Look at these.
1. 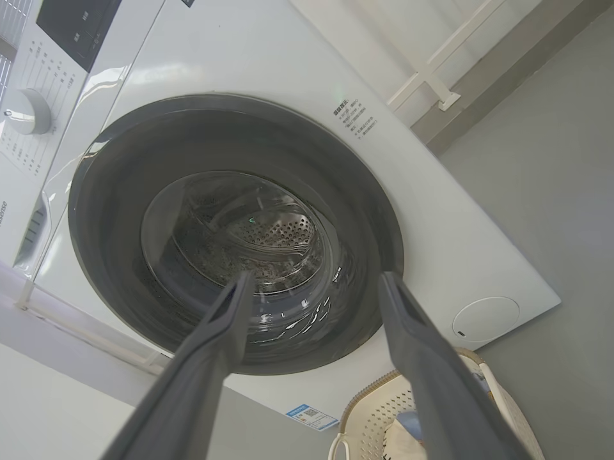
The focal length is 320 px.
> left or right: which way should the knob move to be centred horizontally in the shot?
right
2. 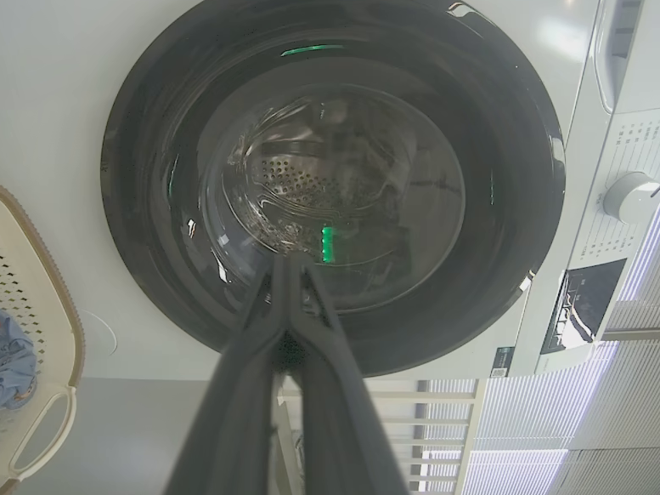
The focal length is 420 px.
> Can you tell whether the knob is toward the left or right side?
right
